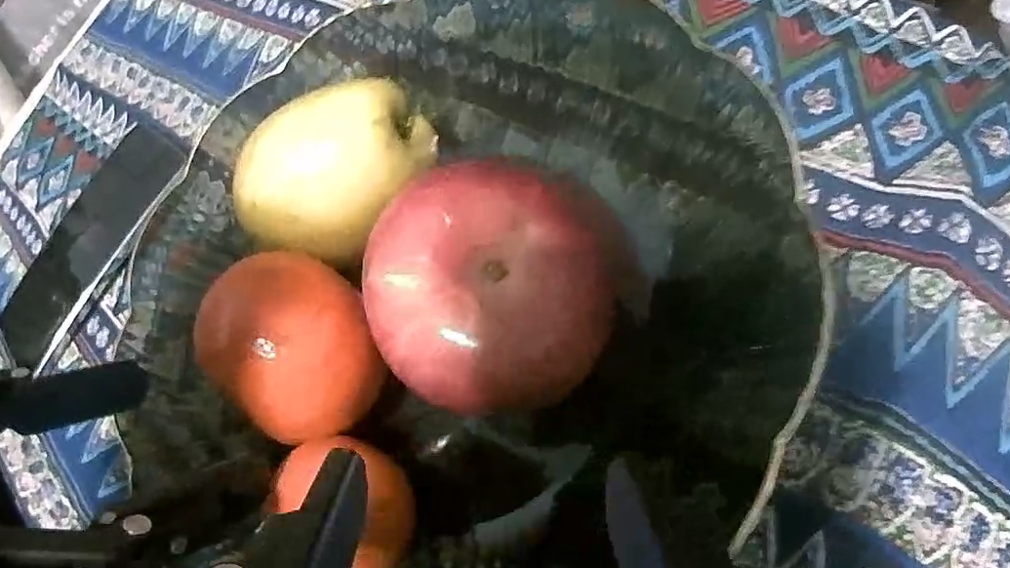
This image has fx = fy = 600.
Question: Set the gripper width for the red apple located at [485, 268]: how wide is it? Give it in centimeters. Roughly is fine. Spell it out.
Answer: seven centimetres

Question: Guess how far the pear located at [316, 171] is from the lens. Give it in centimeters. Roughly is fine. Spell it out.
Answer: nineteen centimetres

